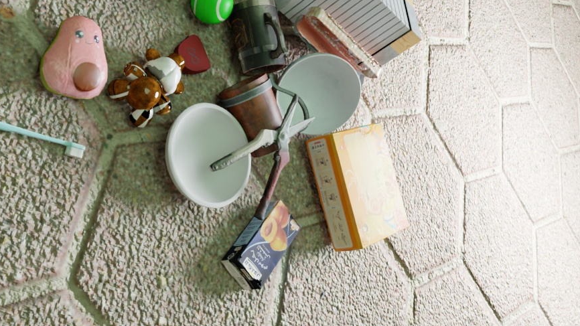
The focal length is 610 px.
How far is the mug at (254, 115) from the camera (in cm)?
95.3
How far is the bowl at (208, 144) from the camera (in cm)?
88.0
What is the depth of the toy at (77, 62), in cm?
77.7
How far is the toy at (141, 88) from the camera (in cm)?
84.7
